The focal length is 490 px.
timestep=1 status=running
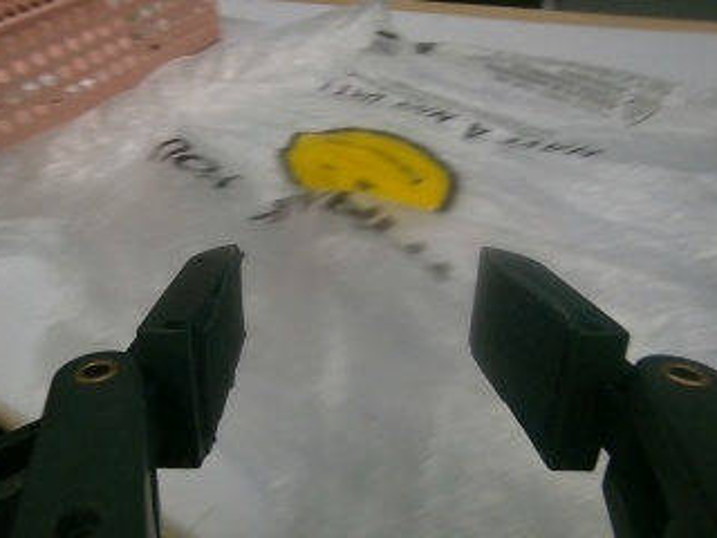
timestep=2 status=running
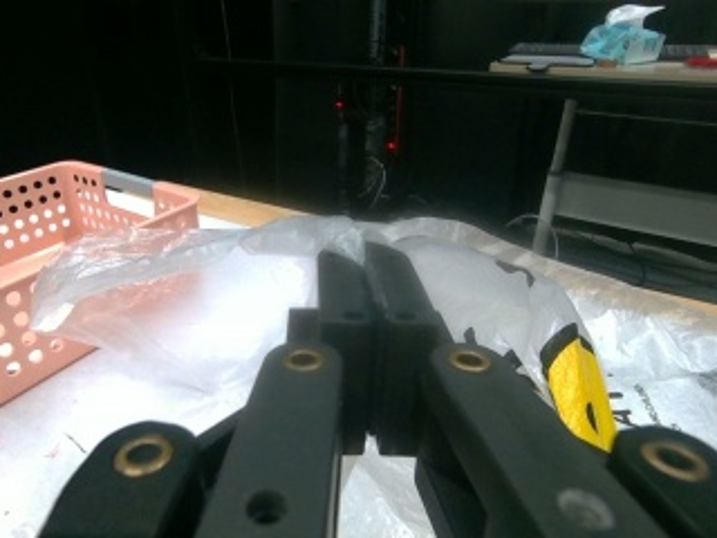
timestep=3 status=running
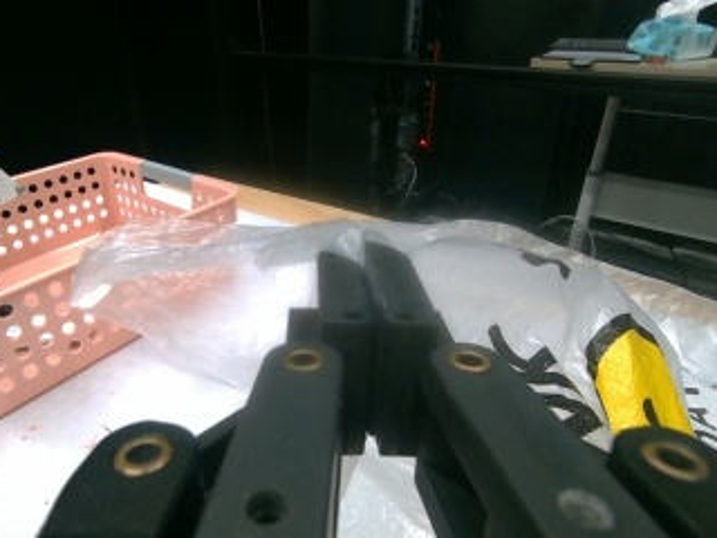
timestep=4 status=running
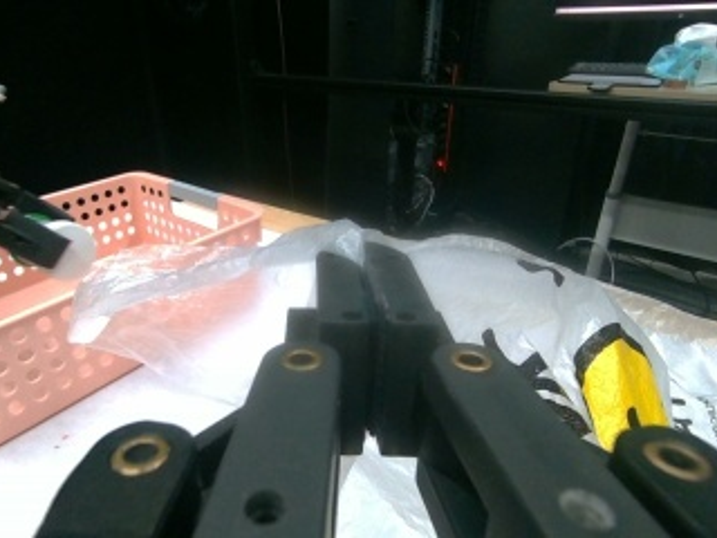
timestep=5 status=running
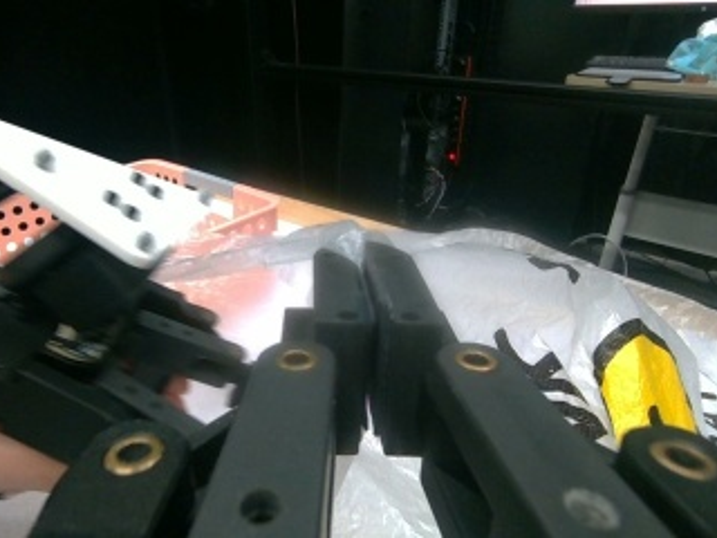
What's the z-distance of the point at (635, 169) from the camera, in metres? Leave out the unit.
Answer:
1.469
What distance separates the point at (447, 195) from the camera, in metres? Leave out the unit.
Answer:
2.112
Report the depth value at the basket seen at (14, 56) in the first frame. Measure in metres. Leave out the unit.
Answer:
0.324
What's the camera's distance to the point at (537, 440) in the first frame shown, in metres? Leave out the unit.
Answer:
0.085
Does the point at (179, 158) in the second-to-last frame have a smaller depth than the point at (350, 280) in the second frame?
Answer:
No.
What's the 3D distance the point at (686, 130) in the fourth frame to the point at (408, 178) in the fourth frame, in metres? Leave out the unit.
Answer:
0.947
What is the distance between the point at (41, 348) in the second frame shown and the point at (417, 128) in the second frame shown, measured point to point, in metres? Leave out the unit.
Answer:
1.874
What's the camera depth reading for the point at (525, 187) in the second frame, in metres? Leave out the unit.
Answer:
1.709
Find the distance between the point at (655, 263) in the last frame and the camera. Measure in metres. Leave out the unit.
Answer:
1.728
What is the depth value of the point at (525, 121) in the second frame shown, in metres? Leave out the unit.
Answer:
1.626
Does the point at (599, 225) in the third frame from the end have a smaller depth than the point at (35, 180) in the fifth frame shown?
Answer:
No.
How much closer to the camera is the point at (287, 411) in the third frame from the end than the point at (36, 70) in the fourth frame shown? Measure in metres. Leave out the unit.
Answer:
0.937
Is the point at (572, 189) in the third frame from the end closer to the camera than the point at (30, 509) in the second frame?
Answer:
No.
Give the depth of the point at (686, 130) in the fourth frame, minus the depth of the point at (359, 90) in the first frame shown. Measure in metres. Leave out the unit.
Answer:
1.041
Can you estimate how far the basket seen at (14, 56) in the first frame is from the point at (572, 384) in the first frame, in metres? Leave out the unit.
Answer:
0.407
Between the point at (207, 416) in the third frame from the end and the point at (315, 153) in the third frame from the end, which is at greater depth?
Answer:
point at (315, 153) in the third frame from the end
